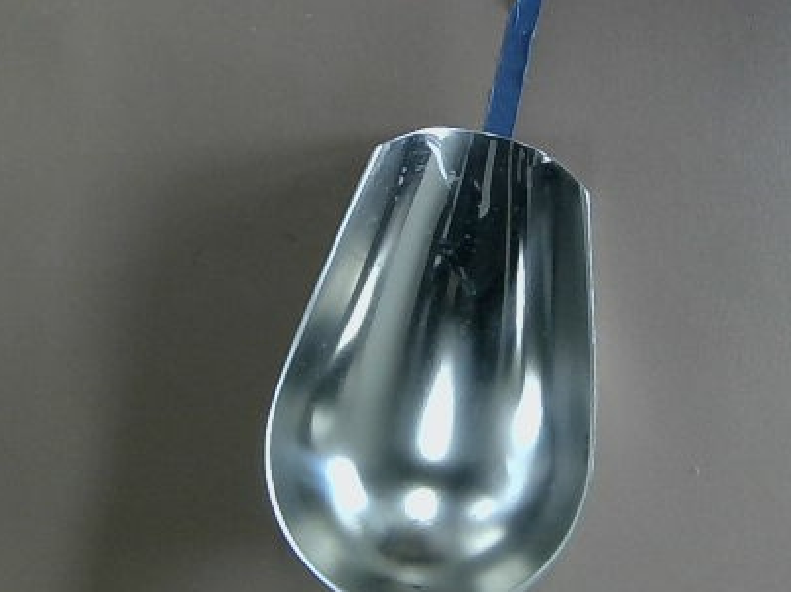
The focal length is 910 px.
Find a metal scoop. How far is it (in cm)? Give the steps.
Position in the image: (431, 423)
Endpoints: (276, 393), (593, 393)
Size in pixels = 593 - 276 = 317 px
Actual size ~ 9.9 cm
Depth = focal length * actual size / size in pixels = 910 * 9.9 / 317 = 28.4 cm
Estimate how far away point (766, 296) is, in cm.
30.3
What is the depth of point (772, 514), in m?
0.30
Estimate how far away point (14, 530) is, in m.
0.32
